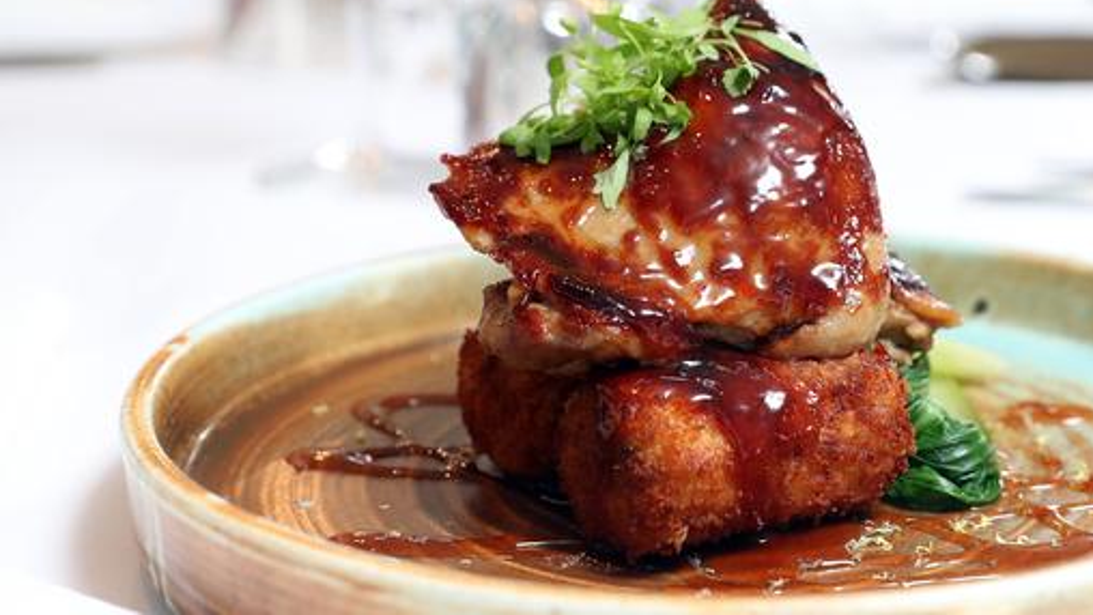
> How far is the blurred glassware at pixel (545, 1) from where the picture was taken in cm? Round it. Digits only.
91
> What's the camera depth reading for the green vegetable at pixel (635, 84) in cm? Round it. Digits only.
54
> I want to know how far the potato croquette at pixel (730, 446) is from the camera. Answer in cm. Round it. Digits only.
51
> Measure how far the potato croquette at pixel (730, 446) and the blurred glassware at pixel (545, 1) are from each other. Answer in cm. Round it. Digits only.
42
> From pixel (631, 413), how far is the green vegetable at pixel (635, 84) in cm? Round it. Digits only.
8
> Depth reading at pixel (663, 166) in cm? Round it. Digits only.
53
> Give me the depth of pixel (687, 35). Answer in cm. Round it. Digits only.
55
